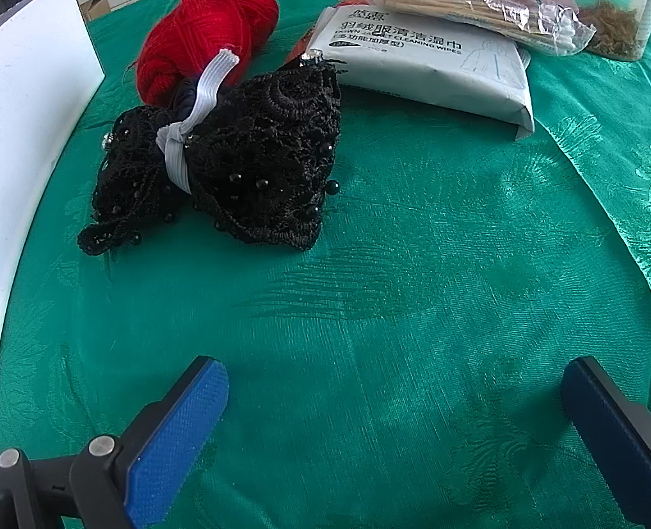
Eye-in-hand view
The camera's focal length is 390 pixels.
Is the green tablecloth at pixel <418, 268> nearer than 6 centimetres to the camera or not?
no

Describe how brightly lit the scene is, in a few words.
Fairly bright and clearly lit

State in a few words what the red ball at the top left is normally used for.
Knitting or crocheting

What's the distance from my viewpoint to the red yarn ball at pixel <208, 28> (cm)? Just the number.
15.5

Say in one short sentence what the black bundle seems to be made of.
It seems to be made of black lace with small beads.

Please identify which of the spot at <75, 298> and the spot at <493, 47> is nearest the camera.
spot at <75, 298>

